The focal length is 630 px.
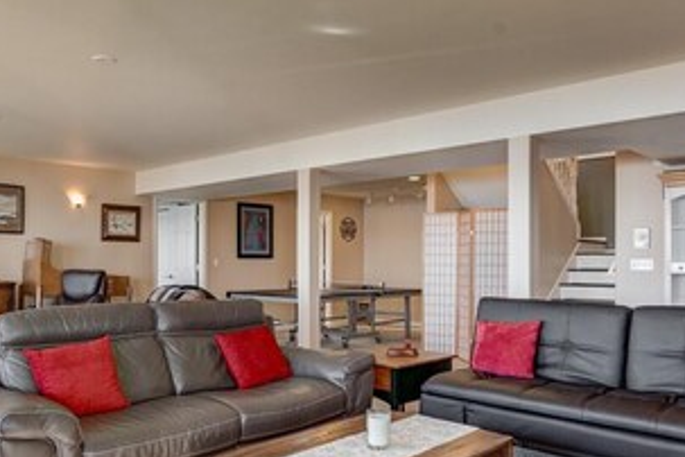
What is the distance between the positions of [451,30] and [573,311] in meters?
1.84

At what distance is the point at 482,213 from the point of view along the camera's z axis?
741cm

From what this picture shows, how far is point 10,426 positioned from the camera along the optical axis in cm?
230

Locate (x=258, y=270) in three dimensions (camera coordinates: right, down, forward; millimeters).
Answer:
(-1349, 677, 9803)

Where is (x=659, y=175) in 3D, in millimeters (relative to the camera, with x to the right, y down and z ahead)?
(2756, -448, 5811)

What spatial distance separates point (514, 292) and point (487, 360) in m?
0.92

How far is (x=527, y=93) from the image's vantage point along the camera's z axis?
4784mm

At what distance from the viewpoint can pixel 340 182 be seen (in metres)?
6.97

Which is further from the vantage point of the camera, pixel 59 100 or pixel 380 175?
pixel 380 175

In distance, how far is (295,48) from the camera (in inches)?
147

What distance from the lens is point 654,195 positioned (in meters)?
5.89

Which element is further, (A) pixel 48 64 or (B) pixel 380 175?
(B) pixel 380 175

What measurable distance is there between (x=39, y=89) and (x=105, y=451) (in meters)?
3.01

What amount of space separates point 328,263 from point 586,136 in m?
6.14

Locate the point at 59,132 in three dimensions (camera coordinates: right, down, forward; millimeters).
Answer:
(-2724, -909, 5912)

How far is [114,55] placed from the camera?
12.4 ft

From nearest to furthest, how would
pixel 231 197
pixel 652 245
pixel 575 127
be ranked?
pixel 575 127 < pixel 652 245 < pixel 231 197

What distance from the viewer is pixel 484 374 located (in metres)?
3.97

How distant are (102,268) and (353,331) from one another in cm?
340

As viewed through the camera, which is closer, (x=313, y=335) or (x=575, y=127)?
(x=575, y=127)

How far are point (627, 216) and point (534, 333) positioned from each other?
101 inches

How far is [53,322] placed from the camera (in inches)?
125

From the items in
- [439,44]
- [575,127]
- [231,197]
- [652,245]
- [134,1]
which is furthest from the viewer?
[231,197]
